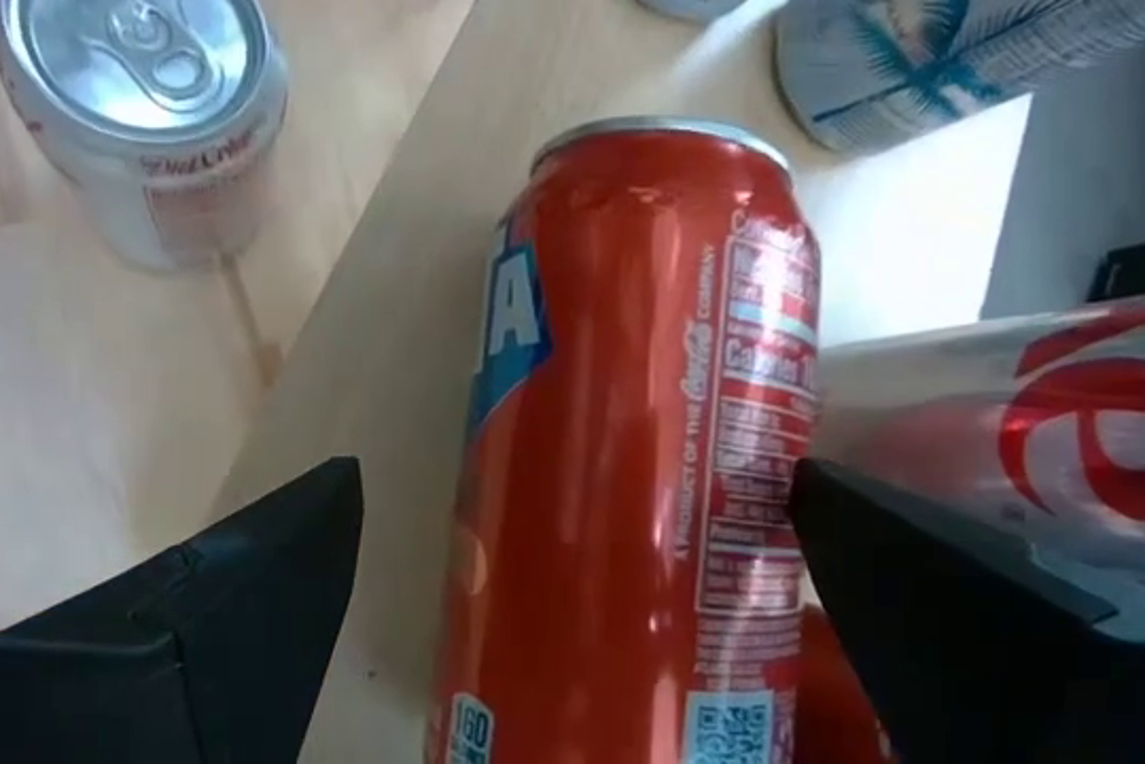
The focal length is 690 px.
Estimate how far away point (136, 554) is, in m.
0.252
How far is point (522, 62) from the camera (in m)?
0.172
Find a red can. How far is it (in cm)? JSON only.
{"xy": [622, 644], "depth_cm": 9.5}
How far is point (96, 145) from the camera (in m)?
0.158
